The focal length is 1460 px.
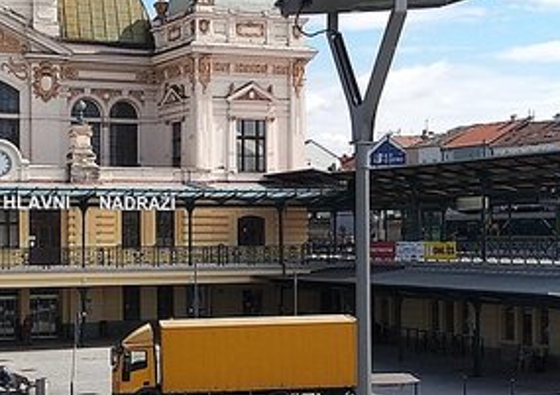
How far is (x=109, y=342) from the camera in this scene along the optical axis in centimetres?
7537

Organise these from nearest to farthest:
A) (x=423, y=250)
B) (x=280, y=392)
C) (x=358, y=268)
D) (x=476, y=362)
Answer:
(x=358, y=268) → (x=280, y=392) → (x=476, y=362) → (x=423, y=250)

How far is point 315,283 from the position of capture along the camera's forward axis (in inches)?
3054

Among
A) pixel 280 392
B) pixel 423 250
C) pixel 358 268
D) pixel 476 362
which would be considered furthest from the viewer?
pixel 423 250

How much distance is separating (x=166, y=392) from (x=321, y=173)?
27.2 m

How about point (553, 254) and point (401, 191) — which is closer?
point (553, 254)

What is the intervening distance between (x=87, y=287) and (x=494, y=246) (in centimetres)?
2113

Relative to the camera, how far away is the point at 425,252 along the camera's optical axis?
69.5 metres

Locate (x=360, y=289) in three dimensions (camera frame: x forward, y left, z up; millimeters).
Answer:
(14876, -812, -929)

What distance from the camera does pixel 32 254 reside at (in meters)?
73.0

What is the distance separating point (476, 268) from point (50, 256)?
21860 mm

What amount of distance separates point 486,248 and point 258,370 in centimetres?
2080

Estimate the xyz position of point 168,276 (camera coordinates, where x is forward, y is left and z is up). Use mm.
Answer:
(74552, 5717, -3996)

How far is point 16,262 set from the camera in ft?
236

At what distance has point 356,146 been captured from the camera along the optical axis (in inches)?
607

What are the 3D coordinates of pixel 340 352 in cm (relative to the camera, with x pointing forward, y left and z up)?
(4899, -201, -514)

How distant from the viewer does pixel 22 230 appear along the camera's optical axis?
7524cm

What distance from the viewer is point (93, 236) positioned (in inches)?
3037

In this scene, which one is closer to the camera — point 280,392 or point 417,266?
point 280,392

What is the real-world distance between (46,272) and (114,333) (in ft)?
23.7

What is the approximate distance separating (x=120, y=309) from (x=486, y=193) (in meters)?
22.1

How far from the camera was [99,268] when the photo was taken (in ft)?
238
